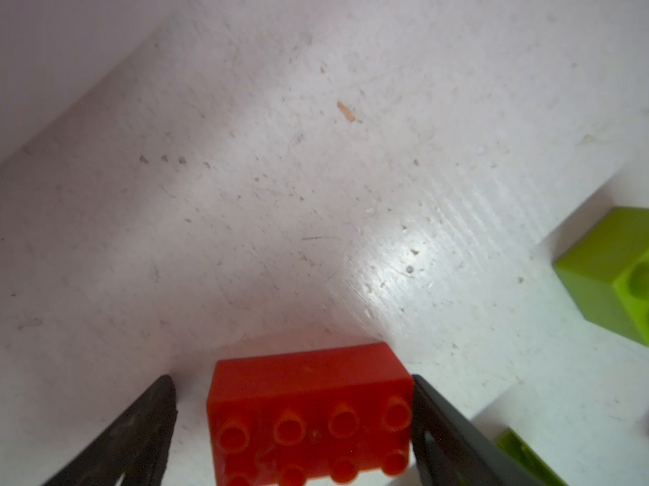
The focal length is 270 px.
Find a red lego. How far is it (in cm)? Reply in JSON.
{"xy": [310, 414], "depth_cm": 8.1}
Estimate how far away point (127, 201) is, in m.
0.09
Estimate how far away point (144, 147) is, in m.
0.08
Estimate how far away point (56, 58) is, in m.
0.07
